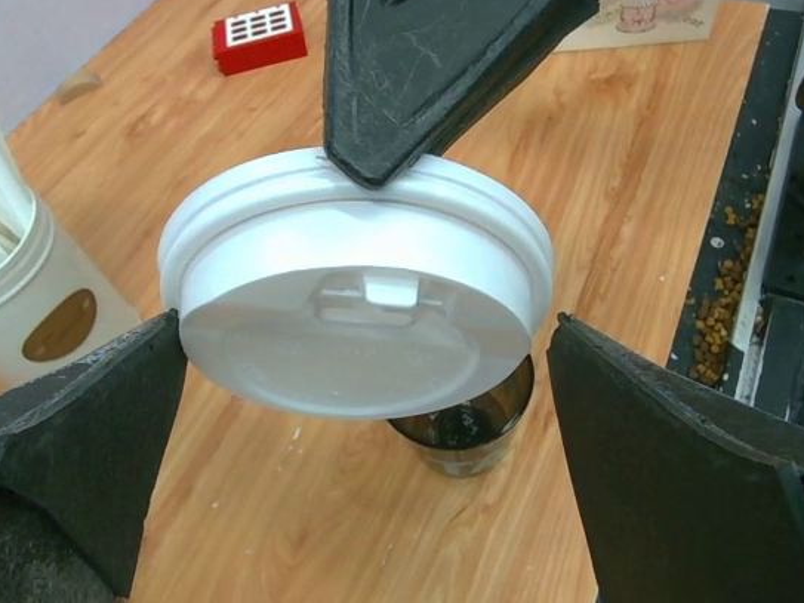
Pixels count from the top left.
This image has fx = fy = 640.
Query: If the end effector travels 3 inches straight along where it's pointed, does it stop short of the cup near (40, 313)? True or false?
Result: true
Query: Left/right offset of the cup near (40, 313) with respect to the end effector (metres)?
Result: left 0.21 metres
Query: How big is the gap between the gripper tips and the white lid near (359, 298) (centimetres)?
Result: about 3 centimetres
